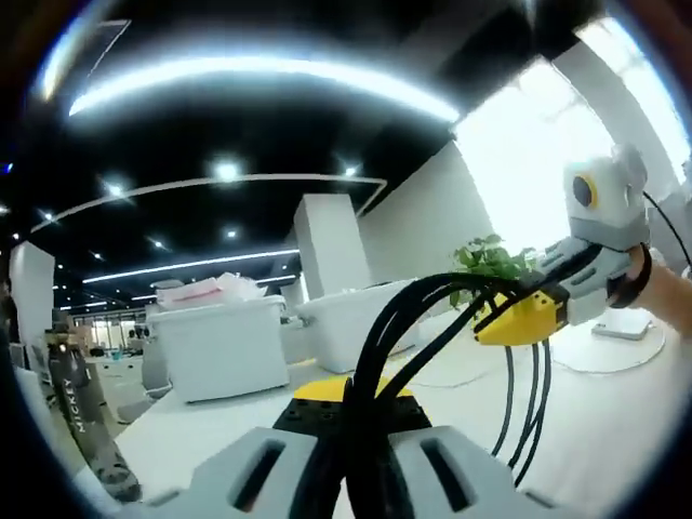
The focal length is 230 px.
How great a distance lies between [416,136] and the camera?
266.4cm

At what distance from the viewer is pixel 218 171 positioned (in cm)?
240.3

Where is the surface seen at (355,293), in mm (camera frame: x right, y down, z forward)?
(3, 91, 680)

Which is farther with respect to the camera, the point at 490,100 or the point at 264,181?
the point at 264,181

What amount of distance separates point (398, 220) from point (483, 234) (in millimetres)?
1639

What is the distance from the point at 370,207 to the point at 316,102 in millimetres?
2660

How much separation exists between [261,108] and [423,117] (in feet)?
6.220

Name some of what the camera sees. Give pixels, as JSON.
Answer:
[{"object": "black cable", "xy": [406, 324]}, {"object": "white desk", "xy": [606, 433]}]

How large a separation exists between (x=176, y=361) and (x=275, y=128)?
2450mm

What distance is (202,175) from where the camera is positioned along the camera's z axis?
7.677 ft

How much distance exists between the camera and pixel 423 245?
328.6 centimetres

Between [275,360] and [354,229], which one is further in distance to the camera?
[354,229]

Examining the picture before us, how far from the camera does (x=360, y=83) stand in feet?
4.621

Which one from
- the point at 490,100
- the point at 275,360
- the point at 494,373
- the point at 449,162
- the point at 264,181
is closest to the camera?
the point at 494,373

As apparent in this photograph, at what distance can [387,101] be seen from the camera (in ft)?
6.690

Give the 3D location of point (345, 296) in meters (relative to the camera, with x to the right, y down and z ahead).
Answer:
(-0.025, 0.098, 0.665)

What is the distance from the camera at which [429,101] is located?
170.3 centimetres

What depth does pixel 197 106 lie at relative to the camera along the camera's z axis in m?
1.424
